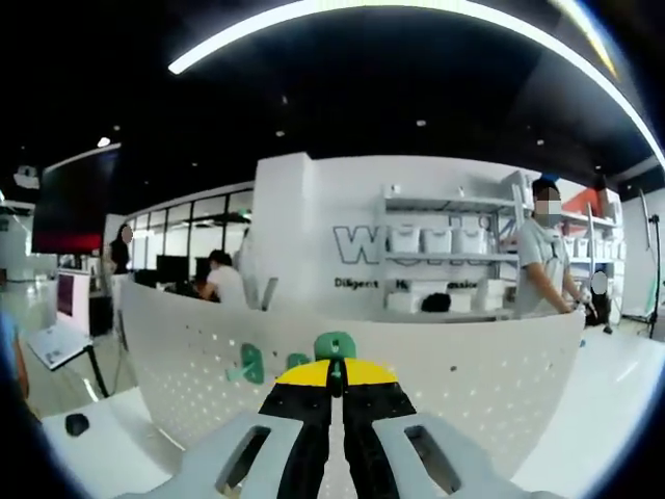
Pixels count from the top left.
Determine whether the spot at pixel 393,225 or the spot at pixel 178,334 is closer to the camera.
The spot at pixel 178,334.

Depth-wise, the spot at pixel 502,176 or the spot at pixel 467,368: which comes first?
The spot at pixel 467,368.

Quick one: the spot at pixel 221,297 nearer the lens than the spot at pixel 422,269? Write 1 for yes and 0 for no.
1

